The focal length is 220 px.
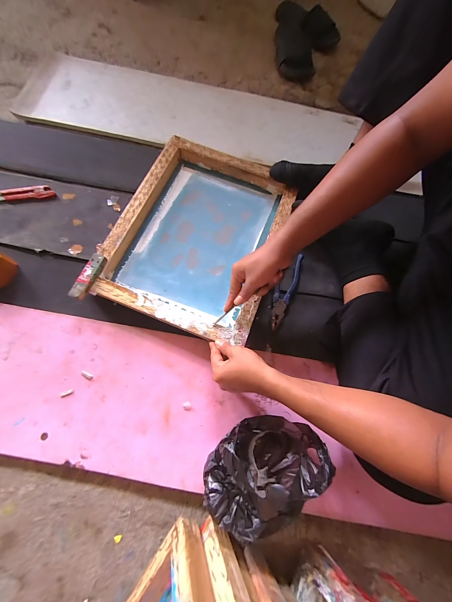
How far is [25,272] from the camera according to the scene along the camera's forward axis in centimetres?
52.2

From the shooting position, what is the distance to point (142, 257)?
21.21 inches

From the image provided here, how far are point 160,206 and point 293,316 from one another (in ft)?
1.424

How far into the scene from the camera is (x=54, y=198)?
22.62 inches

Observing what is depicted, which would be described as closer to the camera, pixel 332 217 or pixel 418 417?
pixel 418 417

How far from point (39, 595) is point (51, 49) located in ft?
4.438

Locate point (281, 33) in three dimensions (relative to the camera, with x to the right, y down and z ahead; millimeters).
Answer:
(189, -906, 761)

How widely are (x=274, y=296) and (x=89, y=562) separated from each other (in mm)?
589

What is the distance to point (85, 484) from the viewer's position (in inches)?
16.53

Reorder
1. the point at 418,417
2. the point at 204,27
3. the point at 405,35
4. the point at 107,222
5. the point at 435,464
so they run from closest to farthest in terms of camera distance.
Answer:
the point at 435,464, the point at 418,417, the point at 405,35, the point at 107,222, the point at 204,27

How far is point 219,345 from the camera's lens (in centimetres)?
44.5

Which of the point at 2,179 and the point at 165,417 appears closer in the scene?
the point at 165,417

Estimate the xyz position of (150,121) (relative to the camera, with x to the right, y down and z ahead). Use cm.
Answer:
(-22.9, -54.8, 68.4)

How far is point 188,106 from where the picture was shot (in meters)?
0.687

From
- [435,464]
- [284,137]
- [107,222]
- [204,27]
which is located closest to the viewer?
[435,464]

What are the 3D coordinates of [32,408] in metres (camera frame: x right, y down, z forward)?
(-0.376, 0.209, 0.436)

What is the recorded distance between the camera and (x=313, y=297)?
0.521 metres

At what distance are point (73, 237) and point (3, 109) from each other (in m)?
0.489

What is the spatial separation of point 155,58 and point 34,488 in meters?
1.221

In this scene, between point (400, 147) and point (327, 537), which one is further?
point (327, 537)

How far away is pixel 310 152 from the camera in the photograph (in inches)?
26.07

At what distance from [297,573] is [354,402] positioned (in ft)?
1.041

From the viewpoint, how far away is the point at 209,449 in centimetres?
42.5
